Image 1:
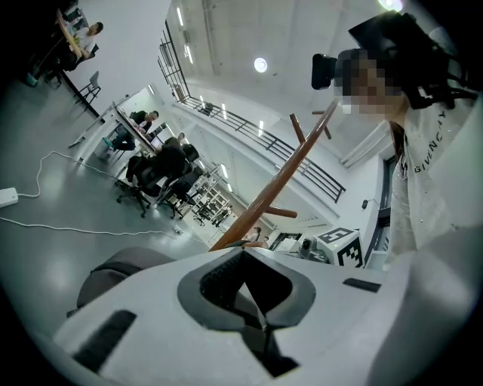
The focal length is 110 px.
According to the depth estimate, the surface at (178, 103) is 3.9 m from the camera.
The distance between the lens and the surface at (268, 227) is 5.4 m.
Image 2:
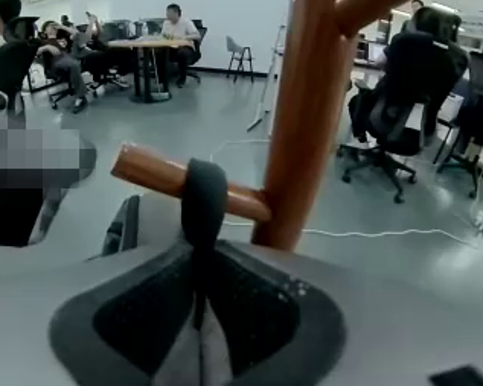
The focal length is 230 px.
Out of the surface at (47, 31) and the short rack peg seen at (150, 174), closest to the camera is the short rack peg seen at (150, 174).
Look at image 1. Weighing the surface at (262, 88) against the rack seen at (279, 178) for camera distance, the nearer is the rack seen at (279, 178).
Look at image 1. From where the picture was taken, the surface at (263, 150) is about 3.1 m away.
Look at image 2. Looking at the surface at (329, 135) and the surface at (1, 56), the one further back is the surface at (1, 56).
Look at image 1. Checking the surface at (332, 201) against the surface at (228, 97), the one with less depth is the surface at (332, 201).
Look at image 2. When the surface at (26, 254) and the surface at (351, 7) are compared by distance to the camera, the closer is the surface at (351, 7).
